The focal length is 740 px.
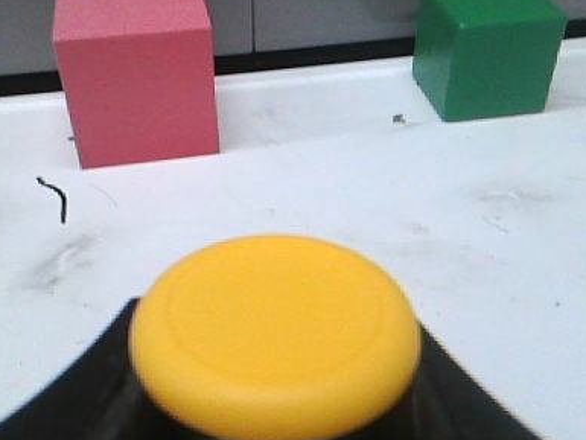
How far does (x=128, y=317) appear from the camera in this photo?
0.110 meters

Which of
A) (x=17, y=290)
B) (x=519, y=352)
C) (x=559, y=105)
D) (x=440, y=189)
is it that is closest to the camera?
(x=519, y=352)

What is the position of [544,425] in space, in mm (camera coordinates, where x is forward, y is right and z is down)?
(216, 71, 58)

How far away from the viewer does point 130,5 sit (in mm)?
297

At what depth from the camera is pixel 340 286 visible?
10.3cm

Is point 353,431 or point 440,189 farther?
point 440,189

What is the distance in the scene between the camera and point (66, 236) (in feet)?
0.911

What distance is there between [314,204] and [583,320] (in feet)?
0.344

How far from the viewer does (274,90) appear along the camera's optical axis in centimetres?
36.2

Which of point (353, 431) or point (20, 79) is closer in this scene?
point (353, 431)

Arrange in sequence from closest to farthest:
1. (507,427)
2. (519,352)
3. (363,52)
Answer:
(507,427), (519,352), (363,52)

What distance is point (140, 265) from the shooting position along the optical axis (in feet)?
0.873

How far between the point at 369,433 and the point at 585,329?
0.564ft

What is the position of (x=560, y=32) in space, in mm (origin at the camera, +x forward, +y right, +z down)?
(319, 114, -80)

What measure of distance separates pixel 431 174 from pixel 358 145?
0.035 m

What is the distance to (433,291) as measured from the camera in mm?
257

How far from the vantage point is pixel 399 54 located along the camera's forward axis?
1.295 ft

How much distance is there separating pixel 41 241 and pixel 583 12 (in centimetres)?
30.1

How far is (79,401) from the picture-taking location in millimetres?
85

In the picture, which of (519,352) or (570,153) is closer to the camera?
(519,352)

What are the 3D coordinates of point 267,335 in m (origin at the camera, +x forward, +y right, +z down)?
(0.094, -0.003, 0.014)

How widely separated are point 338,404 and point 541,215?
0.222m

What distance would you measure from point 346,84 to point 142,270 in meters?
0.156
